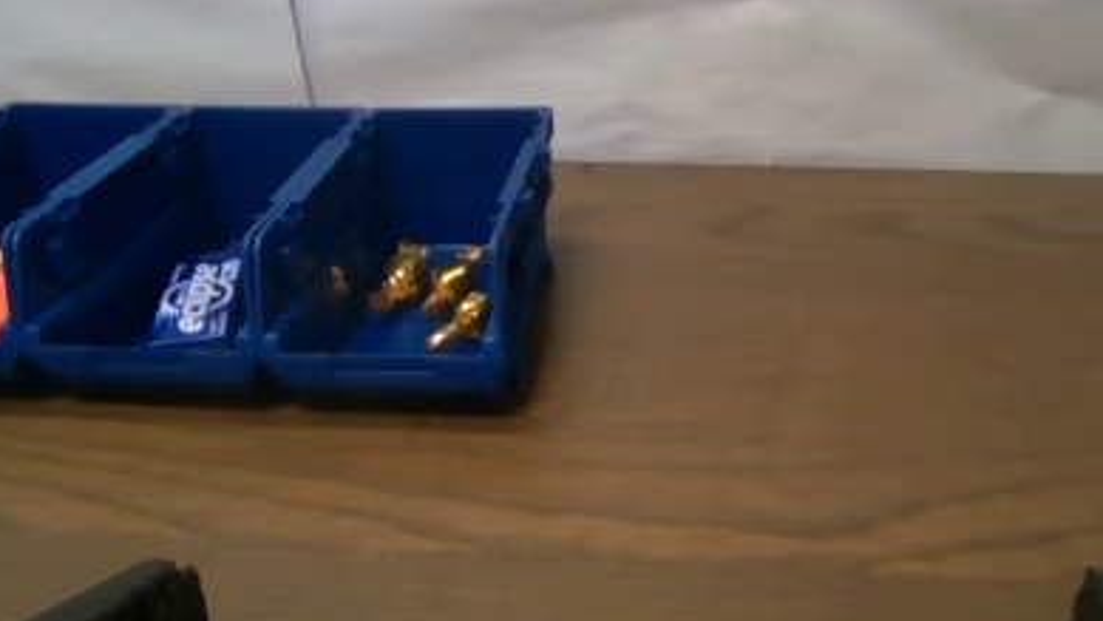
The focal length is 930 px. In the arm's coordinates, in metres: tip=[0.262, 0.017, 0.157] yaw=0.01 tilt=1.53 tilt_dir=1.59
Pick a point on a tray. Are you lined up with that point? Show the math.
Tray: at (497, 353)
Going straight down, the gripper lands: below the image
Offset right in the image ≈ -0.068 m
Offset up in the image ≈ 0.235 m
Image right, in the arm's axes = (cos(yaw), sin(yaw)) = (cos(0.01), sin(0.01)) = (1.000, 0.010)
Image up, in the arm's axes = (-sin(yaw), cos(yaw)) = (-0.010, 1.000)
Move = offset right × image right + offset up × image up = -0.068 × (1.000, 0.010) + 0.235 × (-0.010, 1.000) = (-0.070, 0.234) m
Target = tip + move = (0.262, 0.017) + (-0.070, 0.234) = (0.192, 0.251) m
Distance to move = √((-0.070)² + 0.234²) = 0.244 m
Lined up (within 0.02 m)? 0.244 ≥ 0.02, so no
